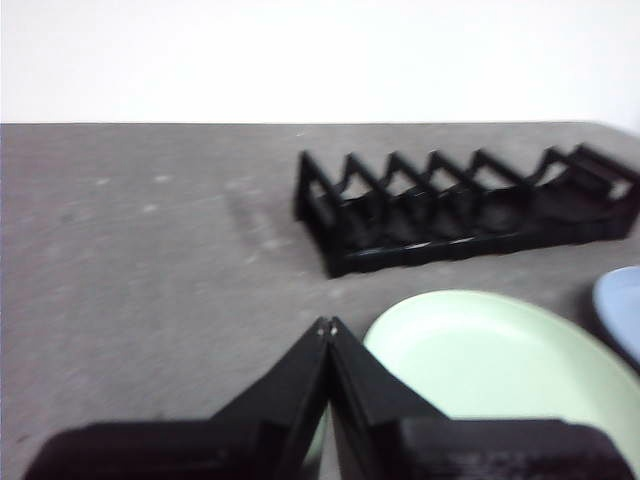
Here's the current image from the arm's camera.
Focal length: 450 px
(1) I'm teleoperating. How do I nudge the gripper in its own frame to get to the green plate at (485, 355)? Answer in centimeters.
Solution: right 12.3 centimeters, down 13.6 centimeters, forward 18.6 centimeters
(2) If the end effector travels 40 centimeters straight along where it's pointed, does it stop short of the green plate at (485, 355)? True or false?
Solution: false
